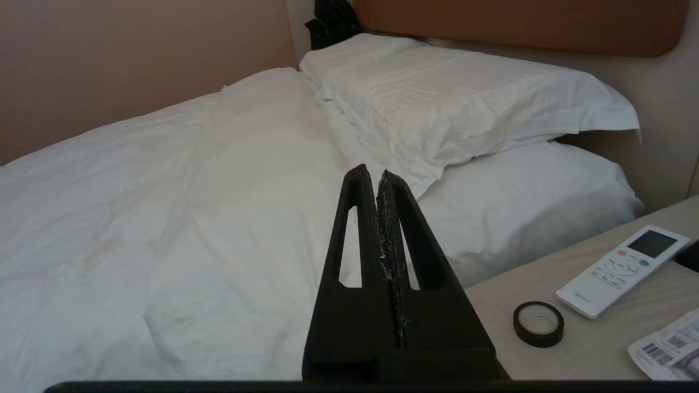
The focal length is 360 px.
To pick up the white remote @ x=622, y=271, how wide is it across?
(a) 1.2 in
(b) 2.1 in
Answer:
(b) 2.1 in
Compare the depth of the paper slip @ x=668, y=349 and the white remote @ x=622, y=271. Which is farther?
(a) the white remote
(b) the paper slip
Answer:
(a) the white remote
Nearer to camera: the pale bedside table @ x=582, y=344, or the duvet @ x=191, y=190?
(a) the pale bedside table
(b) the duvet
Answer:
(a) the pale bedside table
